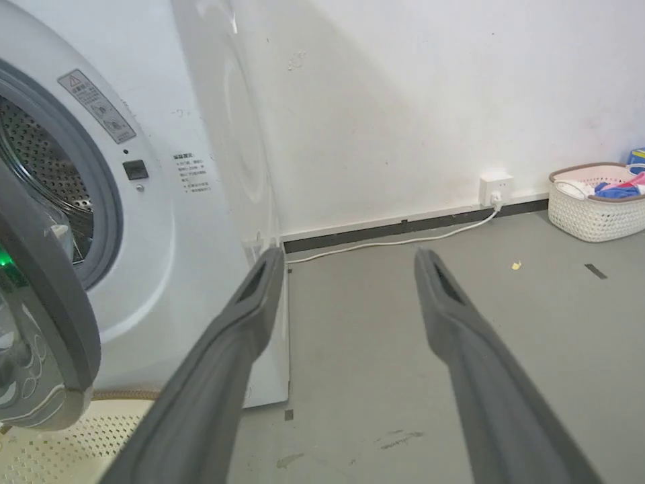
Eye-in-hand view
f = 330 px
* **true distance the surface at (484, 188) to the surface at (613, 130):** 43.7 cm
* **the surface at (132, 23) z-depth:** 30.5 cm
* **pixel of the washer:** (194, 269)
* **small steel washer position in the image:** No small steel washer in this image
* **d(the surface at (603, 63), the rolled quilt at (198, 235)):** Not in this picture
